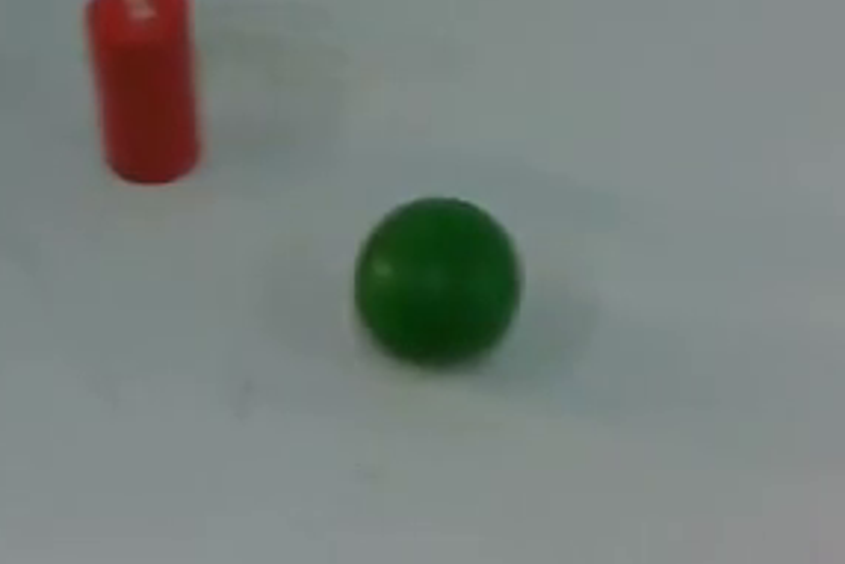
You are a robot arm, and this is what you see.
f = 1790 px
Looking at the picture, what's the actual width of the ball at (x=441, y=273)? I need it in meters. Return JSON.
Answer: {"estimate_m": 0.043}
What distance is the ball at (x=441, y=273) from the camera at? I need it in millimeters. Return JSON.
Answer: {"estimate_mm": 461}
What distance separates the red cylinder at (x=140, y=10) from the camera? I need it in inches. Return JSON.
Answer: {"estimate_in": 19.2}
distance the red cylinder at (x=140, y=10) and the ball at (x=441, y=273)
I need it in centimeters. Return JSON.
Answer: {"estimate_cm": 10.9}
